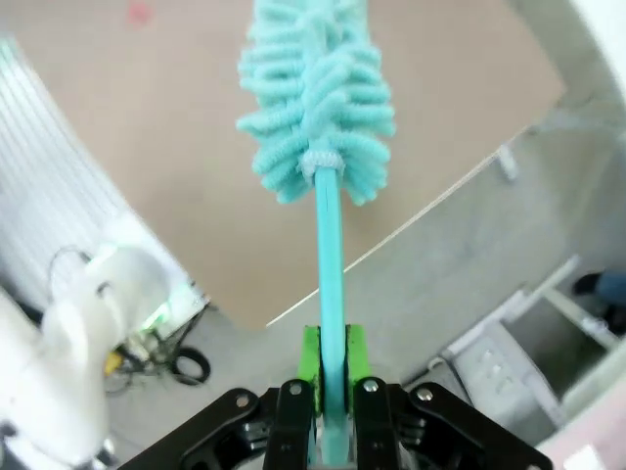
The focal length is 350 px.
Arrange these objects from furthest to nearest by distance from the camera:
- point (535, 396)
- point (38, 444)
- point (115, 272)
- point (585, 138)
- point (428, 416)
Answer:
1. point (585, 138)
2. point (535, 396)
3. point (115, 272)
4. point (38, 444)
5. point (428, 416)

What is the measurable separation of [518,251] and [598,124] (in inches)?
27.70

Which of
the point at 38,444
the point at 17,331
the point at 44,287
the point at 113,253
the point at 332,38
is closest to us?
the point at 332,38

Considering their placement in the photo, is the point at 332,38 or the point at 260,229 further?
the point at 260,229

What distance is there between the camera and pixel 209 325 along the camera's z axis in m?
1.455

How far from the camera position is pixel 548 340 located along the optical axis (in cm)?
138.9

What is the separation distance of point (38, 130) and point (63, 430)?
0.597 m

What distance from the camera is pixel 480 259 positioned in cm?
128.9

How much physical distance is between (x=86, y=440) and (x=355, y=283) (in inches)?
44.39

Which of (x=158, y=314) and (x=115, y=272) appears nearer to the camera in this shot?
(x=115, y=272)

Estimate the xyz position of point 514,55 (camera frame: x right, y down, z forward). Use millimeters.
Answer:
(272, -251, 369)

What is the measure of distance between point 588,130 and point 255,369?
183.1cm

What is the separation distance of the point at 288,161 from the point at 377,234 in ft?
1.036

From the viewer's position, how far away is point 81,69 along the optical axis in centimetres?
39.0

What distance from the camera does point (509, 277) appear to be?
4.285 feet

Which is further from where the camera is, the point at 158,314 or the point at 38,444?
the point at 158,314

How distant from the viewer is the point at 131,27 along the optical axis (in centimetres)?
37.5

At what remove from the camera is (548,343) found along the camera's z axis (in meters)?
1.394

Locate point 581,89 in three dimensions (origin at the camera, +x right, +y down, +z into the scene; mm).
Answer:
(1153, -654, 1080)

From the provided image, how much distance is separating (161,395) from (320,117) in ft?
5.989

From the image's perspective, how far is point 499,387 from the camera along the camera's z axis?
1.101 meters

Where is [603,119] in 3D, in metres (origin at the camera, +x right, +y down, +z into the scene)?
(1.302, -0.547, 1.104)

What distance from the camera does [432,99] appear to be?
393 millimetres
